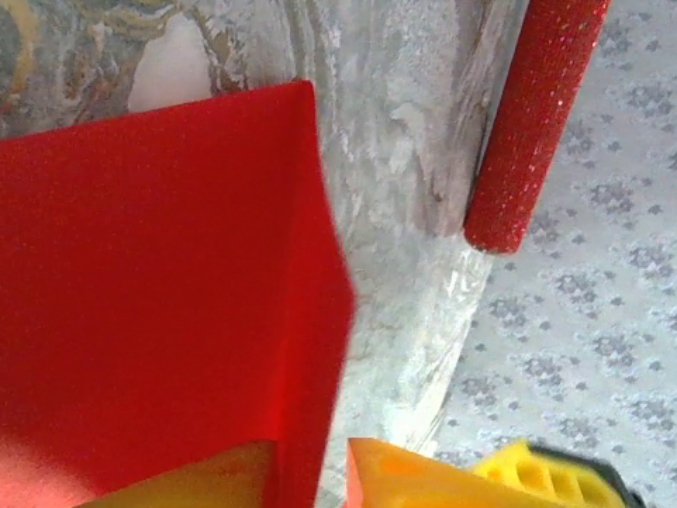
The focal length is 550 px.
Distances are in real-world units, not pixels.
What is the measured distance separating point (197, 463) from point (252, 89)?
0.241 feet

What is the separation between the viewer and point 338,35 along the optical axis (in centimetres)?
13.9

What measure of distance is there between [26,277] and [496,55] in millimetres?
282

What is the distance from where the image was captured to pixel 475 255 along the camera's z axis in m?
0.491

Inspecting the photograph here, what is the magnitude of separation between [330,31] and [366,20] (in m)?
0.020

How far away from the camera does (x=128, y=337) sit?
0.098 meters

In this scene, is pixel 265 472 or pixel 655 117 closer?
pixel 265 472

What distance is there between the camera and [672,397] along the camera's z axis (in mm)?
679

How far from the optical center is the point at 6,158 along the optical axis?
0.068 metres

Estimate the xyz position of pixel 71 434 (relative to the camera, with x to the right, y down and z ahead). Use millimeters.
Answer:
(-47, 32, 93)

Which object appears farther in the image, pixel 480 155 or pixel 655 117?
pixel 655 117

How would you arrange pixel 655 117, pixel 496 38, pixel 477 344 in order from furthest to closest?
1. pixel 477 344
2. pixel 655 117
3. pixel 496 38

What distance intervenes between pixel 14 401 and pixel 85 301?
1.8cm

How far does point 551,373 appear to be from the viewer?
2.386 feet

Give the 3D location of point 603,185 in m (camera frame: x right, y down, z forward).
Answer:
(0.316, -0.083, 0.681)

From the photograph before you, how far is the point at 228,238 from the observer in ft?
0.381

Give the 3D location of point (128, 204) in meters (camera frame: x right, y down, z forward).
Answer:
(-0.035, -0.008, 0.089)

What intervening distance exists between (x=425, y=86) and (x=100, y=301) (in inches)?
6.32

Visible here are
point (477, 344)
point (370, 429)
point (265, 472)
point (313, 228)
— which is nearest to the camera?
point (265, 472)

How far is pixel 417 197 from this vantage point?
0.258 metres

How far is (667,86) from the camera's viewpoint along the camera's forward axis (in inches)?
25.40

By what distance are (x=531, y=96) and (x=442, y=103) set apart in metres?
0.097

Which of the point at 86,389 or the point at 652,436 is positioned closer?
the point at 86,389
